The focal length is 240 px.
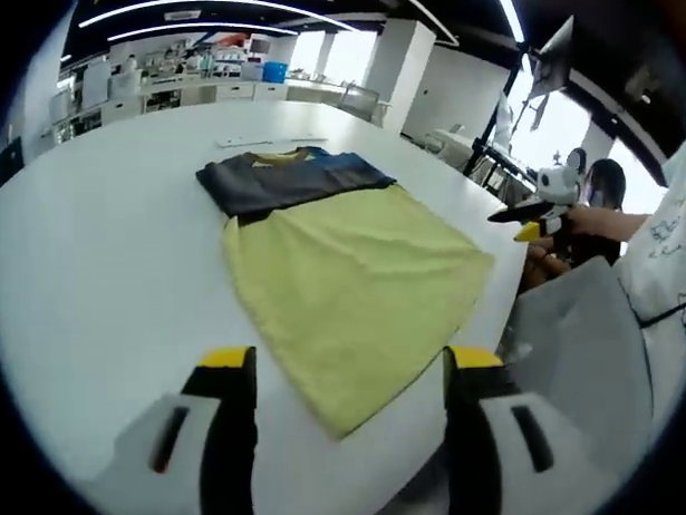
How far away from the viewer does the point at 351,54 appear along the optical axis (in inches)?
161.64

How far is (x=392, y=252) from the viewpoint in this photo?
287 millimetres

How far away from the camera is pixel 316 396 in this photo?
14.8 cm

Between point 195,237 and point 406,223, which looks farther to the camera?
point 406,223

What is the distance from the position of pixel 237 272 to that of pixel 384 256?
167mm

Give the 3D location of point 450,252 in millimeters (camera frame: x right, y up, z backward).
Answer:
(160, 7, -327)

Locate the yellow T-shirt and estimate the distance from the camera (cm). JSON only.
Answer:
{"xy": [356, 284], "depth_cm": 23.6}

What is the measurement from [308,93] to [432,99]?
3033 mm

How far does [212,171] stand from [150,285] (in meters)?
0.210

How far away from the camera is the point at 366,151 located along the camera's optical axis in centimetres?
58.1

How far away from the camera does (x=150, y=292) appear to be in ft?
0.537

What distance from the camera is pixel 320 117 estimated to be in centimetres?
77.3

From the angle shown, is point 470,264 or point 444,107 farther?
point 444,107

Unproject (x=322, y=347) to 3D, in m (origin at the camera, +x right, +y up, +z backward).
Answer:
(-0.016, -0.072, -0.179)

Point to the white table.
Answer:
(81, 268)

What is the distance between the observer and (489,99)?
3147mm

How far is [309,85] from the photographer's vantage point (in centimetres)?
252.2

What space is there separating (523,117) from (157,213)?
2.320 meters

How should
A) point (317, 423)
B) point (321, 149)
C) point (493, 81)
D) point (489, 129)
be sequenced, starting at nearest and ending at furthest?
point (317, 423)
point (321, 149)
point (489, 129)
point (493, 81)
